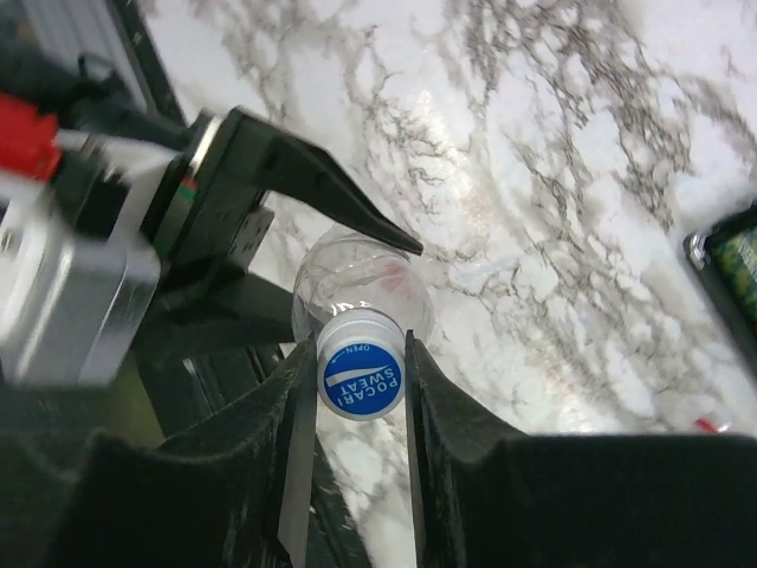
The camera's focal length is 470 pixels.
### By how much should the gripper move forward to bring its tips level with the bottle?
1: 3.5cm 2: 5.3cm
1

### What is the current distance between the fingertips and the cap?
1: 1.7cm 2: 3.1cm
1

